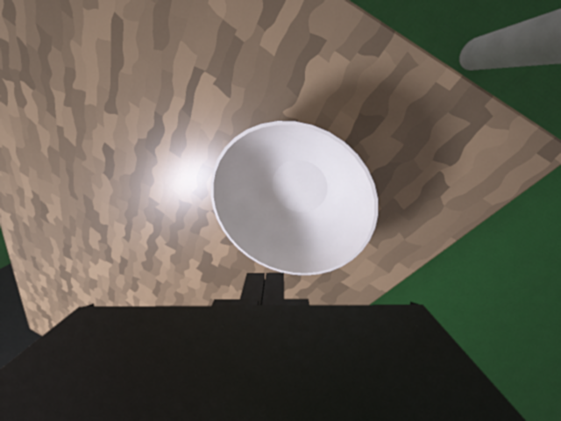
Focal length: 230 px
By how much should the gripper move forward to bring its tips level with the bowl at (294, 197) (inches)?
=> That'd be 6.8 in.
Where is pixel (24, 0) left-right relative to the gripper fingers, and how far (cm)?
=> It's 29.7 cm to the left.
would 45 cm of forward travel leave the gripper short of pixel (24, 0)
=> no
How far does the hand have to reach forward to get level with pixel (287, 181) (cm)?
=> It's 17.1 cm.
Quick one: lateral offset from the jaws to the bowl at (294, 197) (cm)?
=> Roughly 2.5 cm to the right for the bowl at (294, 197).
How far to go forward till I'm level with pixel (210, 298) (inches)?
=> 11.0 in or so.
